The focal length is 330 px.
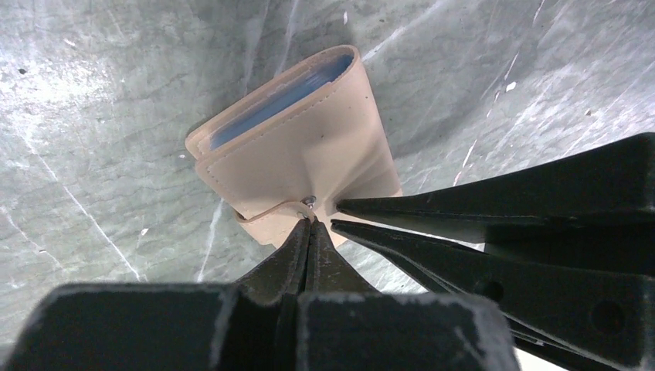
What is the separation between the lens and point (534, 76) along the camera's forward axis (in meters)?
0.202

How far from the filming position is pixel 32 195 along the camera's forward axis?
0.404 feet

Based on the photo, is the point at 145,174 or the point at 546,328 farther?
the point at 145,174

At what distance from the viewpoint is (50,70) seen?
10.1cm

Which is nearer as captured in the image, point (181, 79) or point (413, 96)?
point (181, 79)

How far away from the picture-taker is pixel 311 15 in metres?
0.123

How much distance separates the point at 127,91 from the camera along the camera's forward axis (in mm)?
113

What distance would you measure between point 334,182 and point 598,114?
0.836 ft

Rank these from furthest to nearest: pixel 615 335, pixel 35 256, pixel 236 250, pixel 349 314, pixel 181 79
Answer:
pixel 236 250 > pixel 35 256 > pixel 181 79 > pixel 615 335 > pixel 349 314

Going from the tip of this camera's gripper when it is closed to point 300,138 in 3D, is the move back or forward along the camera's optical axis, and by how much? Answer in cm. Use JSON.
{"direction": "back", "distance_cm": 2.0}

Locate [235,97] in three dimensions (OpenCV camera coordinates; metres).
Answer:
(-0.036, -0.036, 0.131)

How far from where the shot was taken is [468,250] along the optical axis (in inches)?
4.73

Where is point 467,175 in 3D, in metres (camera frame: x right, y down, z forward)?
(0.105, -0.009, 0.247)

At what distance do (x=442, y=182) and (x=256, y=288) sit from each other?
0.633 ft

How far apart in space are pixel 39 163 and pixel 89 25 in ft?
0.177

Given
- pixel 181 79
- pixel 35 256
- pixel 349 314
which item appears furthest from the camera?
pixel 35 256

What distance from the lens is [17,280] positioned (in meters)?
0.144

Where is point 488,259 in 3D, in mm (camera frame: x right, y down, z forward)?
(55, 24, 112)

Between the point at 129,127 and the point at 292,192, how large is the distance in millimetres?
68

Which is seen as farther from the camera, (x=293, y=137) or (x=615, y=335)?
(x=293, y=137)

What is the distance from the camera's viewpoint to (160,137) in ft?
0.423

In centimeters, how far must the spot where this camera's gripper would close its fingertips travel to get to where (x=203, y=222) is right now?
5.9

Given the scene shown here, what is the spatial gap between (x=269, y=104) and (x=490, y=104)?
142 millimetres

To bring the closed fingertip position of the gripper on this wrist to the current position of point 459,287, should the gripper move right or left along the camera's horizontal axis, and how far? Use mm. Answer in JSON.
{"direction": "right", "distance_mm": 53}

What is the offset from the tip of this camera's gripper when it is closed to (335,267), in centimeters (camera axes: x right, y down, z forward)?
(0.9, 0.4, -5.8)

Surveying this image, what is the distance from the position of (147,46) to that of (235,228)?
10.0 cm

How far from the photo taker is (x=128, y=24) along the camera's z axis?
101mm
